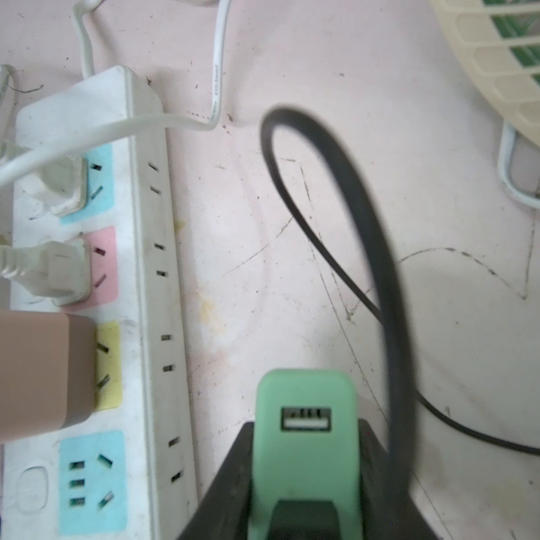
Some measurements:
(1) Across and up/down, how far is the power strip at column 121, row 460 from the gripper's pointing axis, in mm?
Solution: It's 73 mm left and 31 mm down in the gripper's frame.
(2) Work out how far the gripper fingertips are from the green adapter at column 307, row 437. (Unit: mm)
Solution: My estimate: 23 mm.
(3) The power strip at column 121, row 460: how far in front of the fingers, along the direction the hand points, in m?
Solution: Something like 0.013 m.
